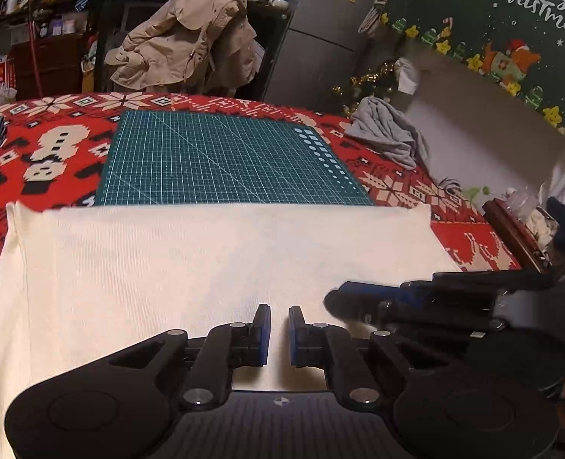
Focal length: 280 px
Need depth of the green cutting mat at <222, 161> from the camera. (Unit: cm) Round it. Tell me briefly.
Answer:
I'd estimate 30 centimeters.
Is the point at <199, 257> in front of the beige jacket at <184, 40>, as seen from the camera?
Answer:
yes
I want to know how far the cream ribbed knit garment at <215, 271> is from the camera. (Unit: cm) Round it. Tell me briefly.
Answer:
Roughly 17 centimeters.
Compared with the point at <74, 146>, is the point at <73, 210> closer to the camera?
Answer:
yes
